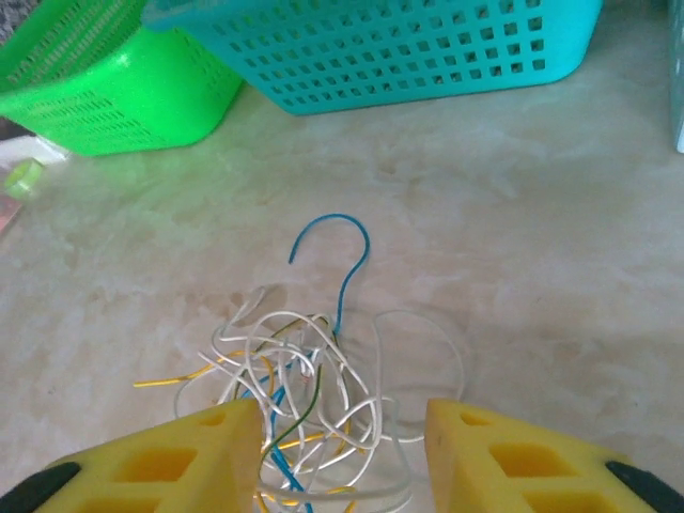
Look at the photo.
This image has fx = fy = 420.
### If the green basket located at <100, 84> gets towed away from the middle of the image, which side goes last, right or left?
right

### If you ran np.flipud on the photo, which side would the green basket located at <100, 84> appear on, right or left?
left

